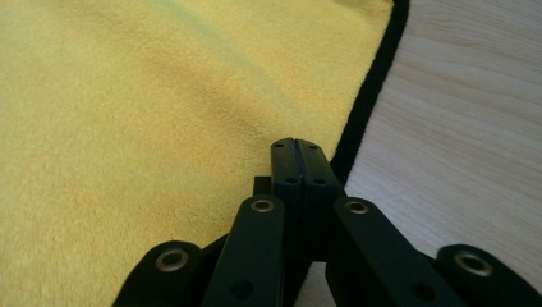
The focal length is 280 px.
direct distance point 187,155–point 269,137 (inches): 1.2
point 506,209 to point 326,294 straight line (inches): 3.7
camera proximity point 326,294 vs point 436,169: point 326,294
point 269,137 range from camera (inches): 4.1
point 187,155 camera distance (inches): 3.9
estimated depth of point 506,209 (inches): 4.7
